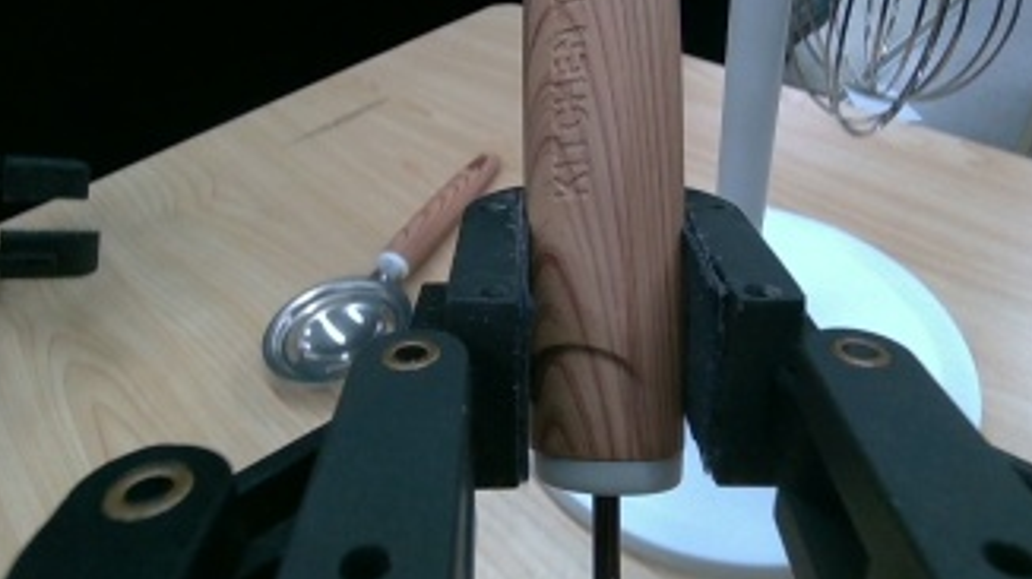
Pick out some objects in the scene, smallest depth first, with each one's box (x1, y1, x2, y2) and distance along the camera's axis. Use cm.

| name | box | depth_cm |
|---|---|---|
| white round base stand | [544, 209, 981, 579] | 25.0 |
| metal ladle with wooden handle | [263, 155, 500, 383] | 33.8 |

